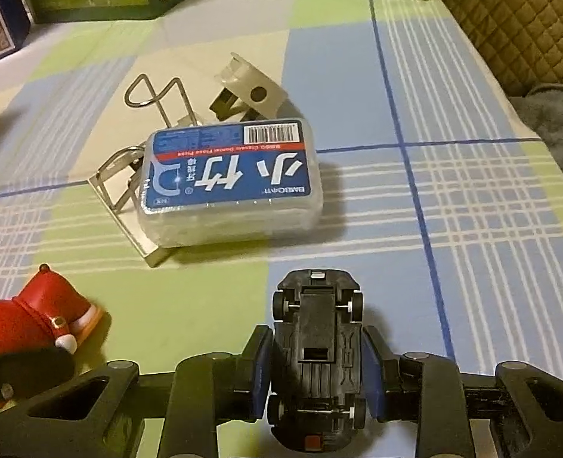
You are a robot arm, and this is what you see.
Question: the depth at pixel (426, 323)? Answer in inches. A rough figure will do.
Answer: Somewhere near 7 in.

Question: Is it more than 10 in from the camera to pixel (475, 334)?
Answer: No

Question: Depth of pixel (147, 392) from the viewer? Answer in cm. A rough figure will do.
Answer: I'd estimate 9 cm.

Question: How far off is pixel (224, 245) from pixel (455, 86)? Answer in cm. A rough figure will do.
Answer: Just about 19 cm.

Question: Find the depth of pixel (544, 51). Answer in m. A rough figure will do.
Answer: 0.56 m, roughly.

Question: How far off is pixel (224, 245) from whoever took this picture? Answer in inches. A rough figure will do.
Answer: That's 9 in.

